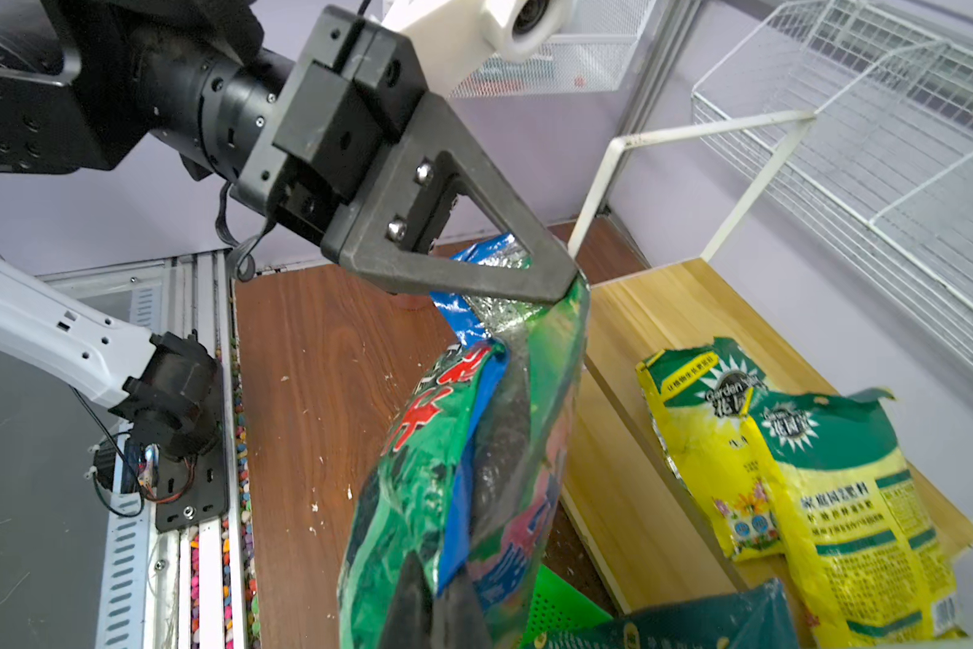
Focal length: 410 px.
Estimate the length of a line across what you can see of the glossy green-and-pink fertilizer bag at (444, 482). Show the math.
True span ≈ 5.3 cm
Opposite edges: (375, 464), (555, 511)
Apparent span = √((555 - 375)² + (511 - 464)²) = 186 px
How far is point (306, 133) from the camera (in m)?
0.120
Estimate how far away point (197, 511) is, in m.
0.449
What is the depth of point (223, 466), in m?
0.481
